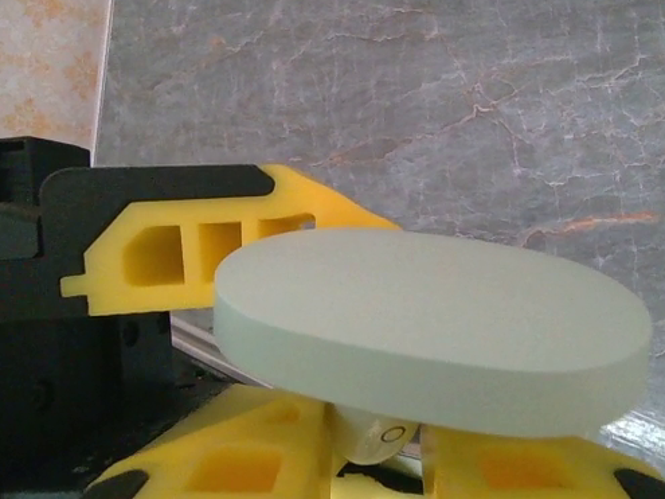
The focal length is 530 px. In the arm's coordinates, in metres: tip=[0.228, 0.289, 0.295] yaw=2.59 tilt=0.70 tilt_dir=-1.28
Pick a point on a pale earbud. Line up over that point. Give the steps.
Pale earbud: pixel (375, 429)
Spot straight below the gripper: (382, 410)
Error right in the picture ≈ -0.002 m
Error up in the picture ≈ -0.005 m
Picture right, in the arm's axes = (cos(yaw), sin(yaw)) = (cos(2.59), sin(2.59)) = (-0.852, 0.524)
Picture up, in the arm's axes = (-sin(yaw), cos(yaw)) = (-0.524, -0.852)
Move = error right · picture right + error up · picture up = -0.002 · (-0.852, 0.524) + (-0.005) · (-0.524, -0.852) = (0.004, 0.003) m
New position = tip + move = (0.228, 0.289) + (0.004, 0.003) = (0.232, 0.292) m
Distance to move = √(0.004² + 0.003²) = 0.005 m
Lined up to begin with (within 0.02 m)? 0.005 < 0.02, so yes
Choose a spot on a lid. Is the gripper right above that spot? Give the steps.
Lid: pixel (438, 315)
Spot straight below the gripper: (382, 410)
Error right in the picture ≈ 0.022 m
Error up in the picture ≈ 0.023 m
Picture right, in the arm's axes = (cos(yaw), sin(yaw)) = (cos(2.59), sin(2.59)) = (-0.852, 0.524)
Picture up, in the arm's axes = (-sin(yaw), cos(yaw)) = (-0.524, -0.852)
Move = error right · picture right + error up · picture up = 0.022 · (-0.852, 0.524) + 0.023 · (-0.524, -0.852) = (-0.031, -0.008) m
New position = tip + move = (0.228, 0.289) + (-0.031, -0.008) = (0.197, 0.281) m
Distance to move = √((-0.031)² + (-0.008)²) = 0.032 m
Lined up (within 0.02 m)? 0.032 ≥ 0.02, so no
